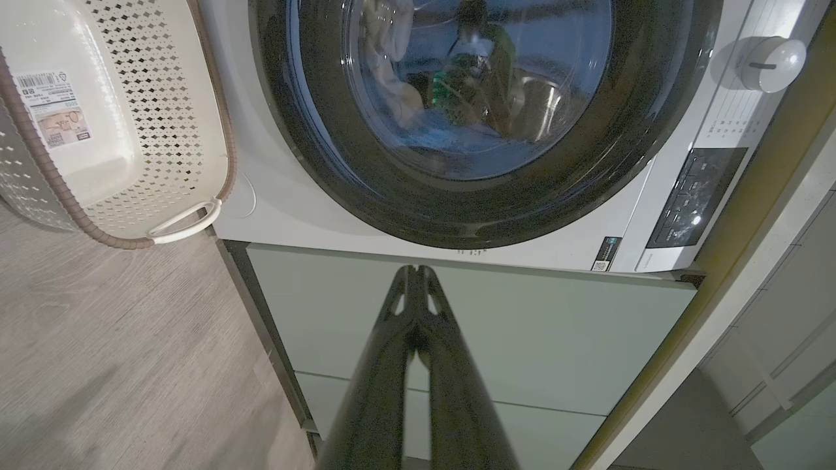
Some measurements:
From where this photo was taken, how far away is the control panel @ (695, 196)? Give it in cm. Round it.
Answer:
Depth: 41 centimeters.
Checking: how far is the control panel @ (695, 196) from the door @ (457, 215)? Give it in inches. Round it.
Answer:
My estimate is 12 inches.
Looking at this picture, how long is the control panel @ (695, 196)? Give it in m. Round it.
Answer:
It measures roughly 0.15 meters.
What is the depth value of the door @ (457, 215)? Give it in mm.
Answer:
It's 438 millimeters away.
